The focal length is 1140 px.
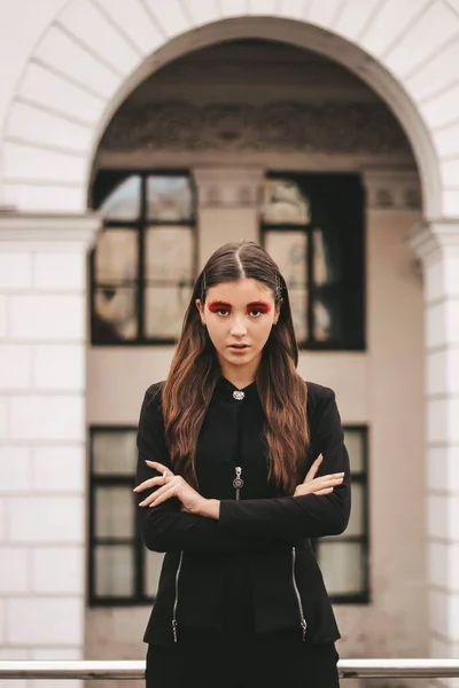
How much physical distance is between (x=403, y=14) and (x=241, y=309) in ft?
22.5

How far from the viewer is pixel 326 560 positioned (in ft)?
41.0

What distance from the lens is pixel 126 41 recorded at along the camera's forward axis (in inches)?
333

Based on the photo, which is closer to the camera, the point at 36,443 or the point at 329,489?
the point at 329,489

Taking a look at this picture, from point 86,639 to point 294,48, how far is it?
21.6 ft

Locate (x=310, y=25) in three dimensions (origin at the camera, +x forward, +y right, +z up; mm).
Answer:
(8578, 608, 2392)

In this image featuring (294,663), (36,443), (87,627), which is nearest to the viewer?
(294,663)

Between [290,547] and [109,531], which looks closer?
[290,547]

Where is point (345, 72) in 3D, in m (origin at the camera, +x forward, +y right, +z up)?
(11.93, 1.22, 2.83)

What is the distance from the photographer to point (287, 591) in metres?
2.19

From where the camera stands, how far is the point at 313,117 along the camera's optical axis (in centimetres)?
1216

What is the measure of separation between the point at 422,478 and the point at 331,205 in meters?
3.16

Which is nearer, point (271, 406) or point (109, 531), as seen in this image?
point (271, 406)

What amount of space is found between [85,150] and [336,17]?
2.13m

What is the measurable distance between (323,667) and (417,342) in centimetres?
1049

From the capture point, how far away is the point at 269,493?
7.59ft

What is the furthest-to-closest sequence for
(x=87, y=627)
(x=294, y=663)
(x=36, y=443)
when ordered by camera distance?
(x=87, y=627) → (x=36, y=443) → (x=294, y=663)

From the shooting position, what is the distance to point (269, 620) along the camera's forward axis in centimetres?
215

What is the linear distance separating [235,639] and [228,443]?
38 centimetres

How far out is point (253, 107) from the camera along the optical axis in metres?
12.1

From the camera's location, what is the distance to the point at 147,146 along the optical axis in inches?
483

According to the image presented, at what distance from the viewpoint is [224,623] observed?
2180 millimetres

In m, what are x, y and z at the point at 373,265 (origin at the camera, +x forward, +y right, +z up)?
(12.46, 1.57, 0.86)
